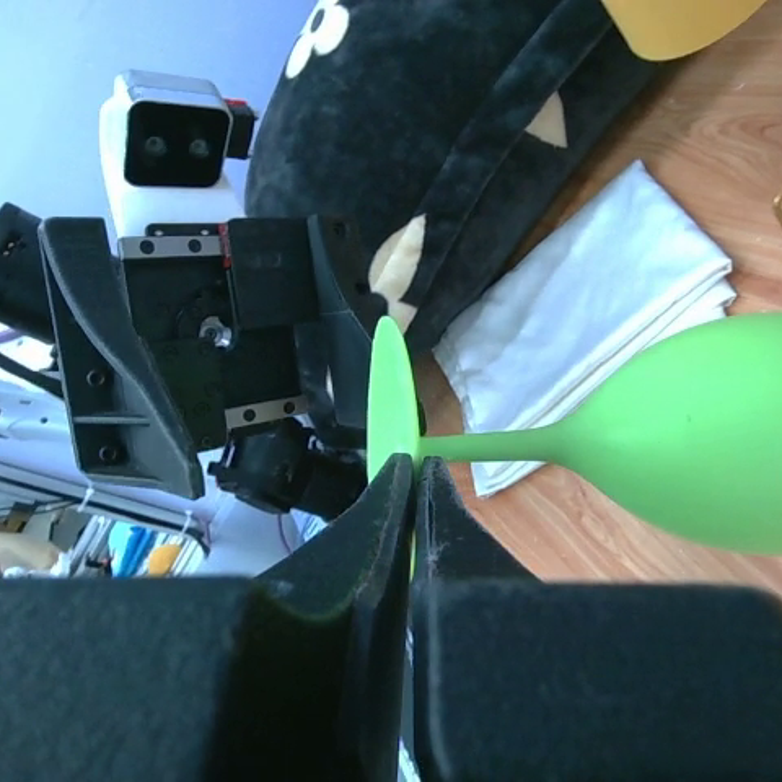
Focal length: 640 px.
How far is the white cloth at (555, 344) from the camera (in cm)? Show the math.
Real size: about 23.4 cm
Opposite edges: (465, 424), (695, 224)
Apparent size = sqrt((695 - 465)^2 + (424 - 224)^2) = 305 px
Distance = focal length * real size / apparent size = 640 * 23.4 / 305 = 49.1 cm
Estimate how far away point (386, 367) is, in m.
0.185
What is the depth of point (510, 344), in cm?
54.6
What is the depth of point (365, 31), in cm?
49.8
